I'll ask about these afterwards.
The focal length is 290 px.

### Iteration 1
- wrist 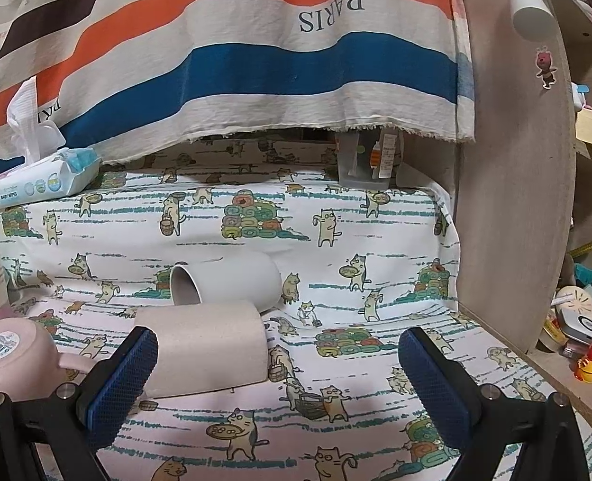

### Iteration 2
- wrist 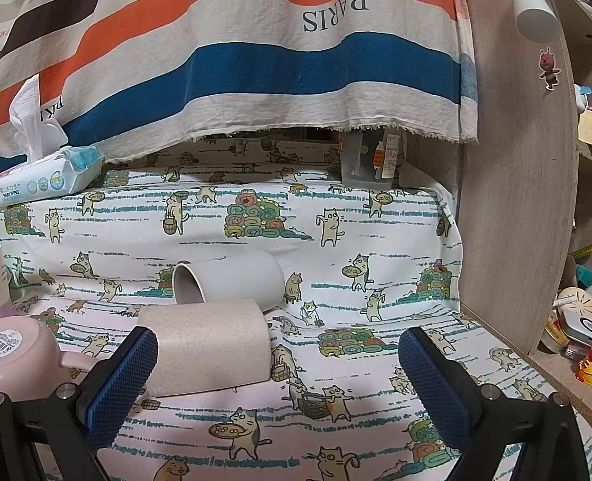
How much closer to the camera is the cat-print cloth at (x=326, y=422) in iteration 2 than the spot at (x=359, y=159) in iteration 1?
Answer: 6.7 in
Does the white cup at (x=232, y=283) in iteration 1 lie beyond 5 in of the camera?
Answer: yes
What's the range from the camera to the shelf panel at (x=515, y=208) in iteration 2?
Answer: about 11.3 in
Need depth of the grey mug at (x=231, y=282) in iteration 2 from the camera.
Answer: about 11.5 in
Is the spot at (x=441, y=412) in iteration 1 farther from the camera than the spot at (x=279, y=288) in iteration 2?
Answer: no
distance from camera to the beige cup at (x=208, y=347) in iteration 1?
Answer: about 7.8 in
